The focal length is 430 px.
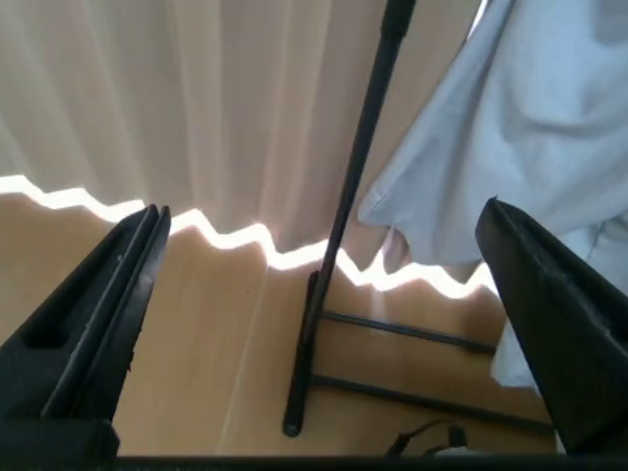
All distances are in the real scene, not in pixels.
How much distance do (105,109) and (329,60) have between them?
0.522 m

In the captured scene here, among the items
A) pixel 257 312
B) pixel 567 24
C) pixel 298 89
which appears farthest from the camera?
pixel 257 312

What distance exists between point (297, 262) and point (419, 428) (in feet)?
1.673

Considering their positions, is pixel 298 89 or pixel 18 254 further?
pixel 18 254

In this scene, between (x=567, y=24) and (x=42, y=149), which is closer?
(x=567, y=24)

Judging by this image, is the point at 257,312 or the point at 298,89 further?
the point at 257,312

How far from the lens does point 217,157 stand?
95.2 centimetres

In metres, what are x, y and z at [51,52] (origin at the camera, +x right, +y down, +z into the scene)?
(-0.528, -0.368, 0.815)

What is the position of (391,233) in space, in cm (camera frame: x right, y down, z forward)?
(19.4, -0.5, 108.9)

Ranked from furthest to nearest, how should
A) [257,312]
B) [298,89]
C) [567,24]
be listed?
1. [257,312]
2. [298,89]
3. [567,24]

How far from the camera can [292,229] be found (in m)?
1.125

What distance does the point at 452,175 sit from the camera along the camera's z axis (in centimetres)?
79.4

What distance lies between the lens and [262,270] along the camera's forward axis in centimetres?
115.8

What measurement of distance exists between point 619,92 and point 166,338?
0.987 meters

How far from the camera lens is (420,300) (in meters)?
1.145

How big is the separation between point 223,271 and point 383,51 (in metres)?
0.828

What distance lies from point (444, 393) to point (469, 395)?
0.060m

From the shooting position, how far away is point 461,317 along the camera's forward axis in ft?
3.703

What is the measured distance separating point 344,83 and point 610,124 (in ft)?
1.363

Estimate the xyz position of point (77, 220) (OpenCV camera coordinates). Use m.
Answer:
(-0.695, -0.044, 1.199)

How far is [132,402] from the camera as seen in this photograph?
94.6 cm

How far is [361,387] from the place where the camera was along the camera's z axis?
100.2 cm

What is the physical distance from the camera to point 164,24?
0.740 metres
